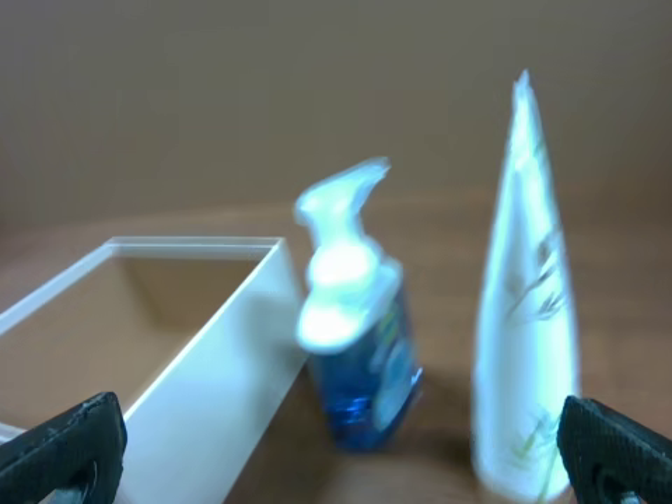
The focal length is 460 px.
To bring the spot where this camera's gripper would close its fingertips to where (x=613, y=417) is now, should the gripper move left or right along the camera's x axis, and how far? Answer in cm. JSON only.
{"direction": "right", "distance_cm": 4.6}

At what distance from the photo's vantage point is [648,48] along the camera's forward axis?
46.1 cm

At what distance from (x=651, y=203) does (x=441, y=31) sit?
293 millimetres

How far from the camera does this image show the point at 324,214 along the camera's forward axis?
0.230m

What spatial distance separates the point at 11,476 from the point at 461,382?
29.5 centimetres

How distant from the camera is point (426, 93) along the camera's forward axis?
21.47 inches

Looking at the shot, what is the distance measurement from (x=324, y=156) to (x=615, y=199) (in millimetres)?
361

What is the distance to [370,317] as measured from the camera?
0.810 ft

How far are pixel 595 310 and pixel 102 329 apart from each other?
0.414 m

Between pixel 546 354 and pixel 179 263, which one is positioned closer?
pixel 546 354

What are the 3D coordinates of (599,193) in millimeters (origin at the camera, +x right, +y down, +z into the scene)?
(301, -66, 503)

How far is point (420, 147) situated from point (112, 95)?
44.1cm

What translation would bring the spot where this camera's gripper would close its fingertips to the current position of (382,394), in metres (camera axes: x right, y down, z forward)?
(0.025, 0.051, 0.177)

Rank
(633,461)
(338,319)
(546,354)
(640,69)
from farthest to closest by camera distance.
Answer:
(640,69)
(338,319)
(546,354)
(633,461)

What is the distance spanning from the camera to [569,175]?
0.557 metres

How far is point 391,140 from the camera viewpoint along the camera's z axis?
1.936 ft

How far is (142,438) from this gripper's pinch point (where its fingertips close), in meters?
0.168

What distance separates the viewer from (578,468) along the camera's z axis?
0.087m

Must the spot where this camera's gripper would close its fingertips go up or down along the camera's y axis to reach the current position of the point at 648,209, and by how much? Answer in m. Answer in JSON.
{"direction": "up", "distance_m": 0.079}

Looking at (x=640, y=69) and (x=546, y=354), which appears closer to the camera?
(x=546, y=354)

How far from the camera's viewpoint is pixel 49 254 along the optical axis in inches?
28.16

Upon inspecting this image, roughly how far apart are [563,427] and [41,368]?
38.4cm

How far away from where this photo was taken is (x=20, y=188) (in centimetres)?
79.9

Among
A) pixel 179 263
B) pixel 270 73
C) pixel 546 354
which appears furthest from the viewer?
pixel 270 73

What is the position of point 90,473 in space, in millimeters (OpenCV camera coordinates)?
(-44, 40, 83)

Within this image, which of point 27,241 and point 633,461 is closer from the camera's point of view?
point 633,461

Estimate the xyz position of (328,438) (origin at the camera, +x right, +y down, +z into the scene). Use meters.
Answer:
(-0.005, 0.125, 0.304)
